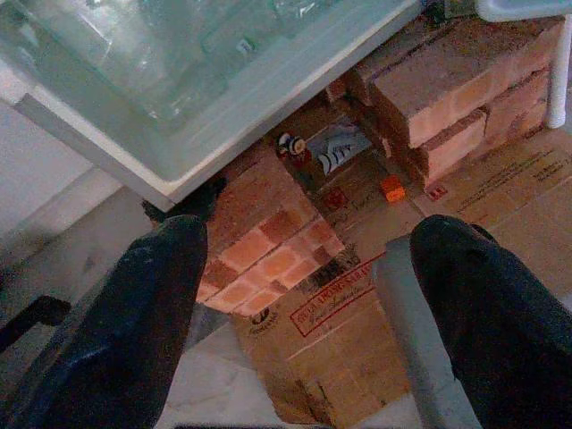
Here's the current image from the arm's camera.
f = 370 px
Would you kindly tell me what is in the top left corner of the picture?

It is a pale, open tub or tray with clear, see-through items inside.

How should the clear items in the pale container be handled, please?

Please lift them one at a time with a gentle grip, as they may be fragile or slippery.

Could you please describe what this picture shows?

Two dark gripper fingers reach down towards a floor covered with flattened cardboard, where stacked reddish blocks stand near a pale tub holding clear items, with a few small objects lying between the stacks.

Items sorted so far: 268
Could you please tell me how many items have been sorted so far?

So far, 268 items have been sorted.

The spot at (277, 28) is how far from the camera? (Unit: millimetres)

483

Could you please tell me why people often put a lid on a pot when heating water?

A lid keeps the heat in, so the water boils sooner and uses less energy.

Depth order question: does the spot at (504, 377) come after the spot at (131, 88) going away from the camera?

No

